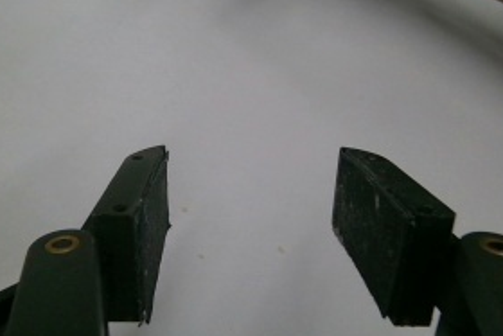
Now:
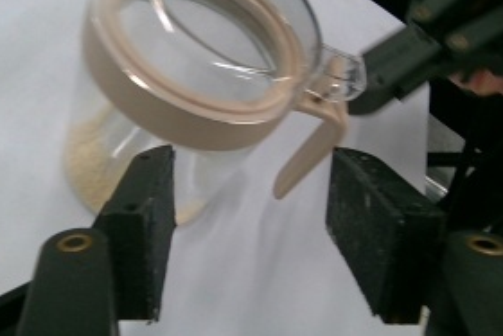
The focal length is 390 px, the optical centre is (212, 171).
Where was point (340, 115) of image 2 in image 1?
moved
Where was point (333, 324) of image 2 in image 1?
hidden
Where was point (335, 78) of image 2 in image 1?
moved
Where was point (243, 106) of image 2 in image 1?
moved
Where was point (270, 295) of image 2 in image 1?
hidden
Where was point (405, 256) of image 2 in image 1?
on the gripper
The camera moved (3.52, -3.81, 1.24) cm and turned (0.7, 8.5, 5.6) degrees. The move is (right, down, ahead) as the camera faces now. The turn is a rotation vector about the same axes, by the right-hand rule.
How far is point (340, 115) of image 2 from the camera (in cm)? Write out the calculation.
Same point in image 1: it moved, so can't triangulate
Depth by eye ≈ 16.2 cm
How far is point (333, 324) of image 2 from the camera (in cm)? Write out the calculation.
Same point in image 1: hidden, so can't triangulate
Depth by eye ≈ 20.3 cm
